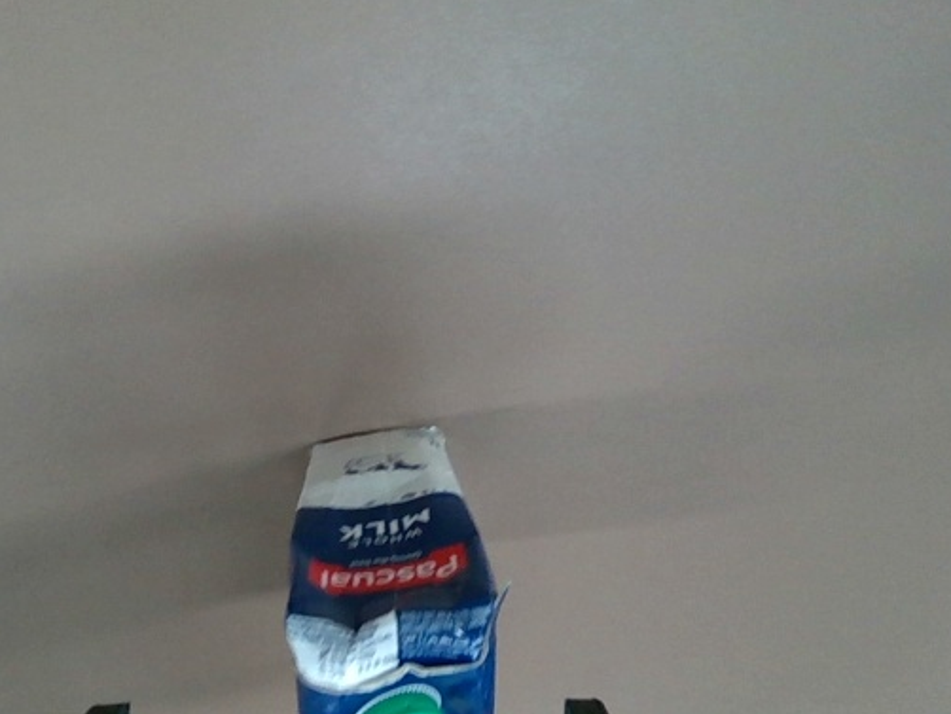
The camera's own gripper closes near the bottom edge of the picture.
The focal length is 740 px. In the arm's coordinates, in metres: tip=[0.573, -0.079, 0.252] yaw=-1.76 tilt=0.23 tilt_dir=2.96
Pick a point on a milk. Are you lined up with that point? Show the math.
Milk: at (398, 584)
Going straight down, the gripper lands at: (370, 398)
Error right in the image ≈ 0.012 m
Error up in the image ≈ -0.016 m
Image right, in the arm's axes = (cos(yaw), sin(yaw)) = (cos(-1.76), sin(-1.76)) = (-0.188, -0.982)
Image up, in the arm's axes = (-sin(yaw), cos(yaw)) = (0.982, -0.188)
Move = error right * image right + error up * image up = 0.012 * (-0.188, -0.982) + (-0.016) * (0.982, -0.188) = (-0.018, -0.009) m
New position = tip + move = (0.573, -0.079) + (-0.018, -0.009) = (0.555, -0.088) m
Length of the move = sqrt((-0.018)^2 + (-0.009)^2) = 0.02012 m
Lined up (within 0.02 m)? 0.02012 >= 0.02, so no
